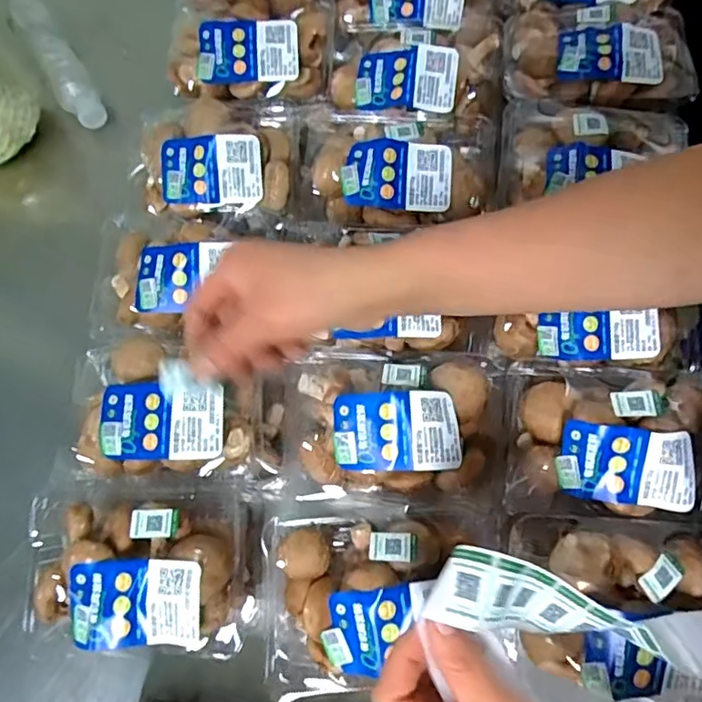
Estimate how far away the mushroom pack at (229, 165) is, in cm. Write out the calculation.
Edge pixels: (140, 158), (297, 158)
Actual size ~ 15.2 cm
Size in pixels = 297 - 140 = 157 px
Focal length ~ 560 px
Distance = focal length * actual size / size in pixels = 560 * 15.2 / 157 = 54.2 cm
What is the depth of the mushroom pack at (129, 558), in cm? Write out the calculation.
Edge pixels: (30, 576), (259, 576)
Actual size ~ 18.3 cm
Size in pixels = 259 - 30 = 229 px
Distance = focal length * actual size / size in pixels = 560 * 18.3 / 229 = 44.8 cm
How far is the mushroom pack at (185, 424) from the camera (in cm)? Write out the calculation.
Edge pixels: (82, 407), (284, 407)
Actual size ~ 16.8 cm
Size in pixels = 284 - 82 = 202 px
Distance = focal length * actual size / size in pixels = 560 * 16.8 / 202 = 46.6 cm
